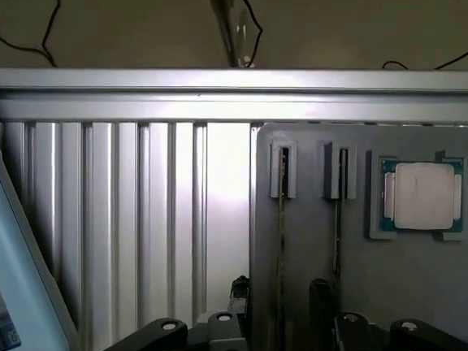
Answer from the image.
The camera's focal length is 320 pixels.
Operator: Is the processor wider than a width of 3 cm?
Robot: Yes.
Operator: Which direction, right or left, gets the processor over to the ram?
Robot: Left.
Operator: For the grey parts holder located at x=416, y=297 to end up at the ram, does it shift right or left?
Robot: Left.
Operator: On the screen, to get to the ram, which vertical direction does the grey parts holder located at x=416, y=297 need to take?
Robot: Up.
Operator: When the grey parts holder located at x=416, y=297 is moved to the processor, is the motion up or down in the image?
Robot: Up.
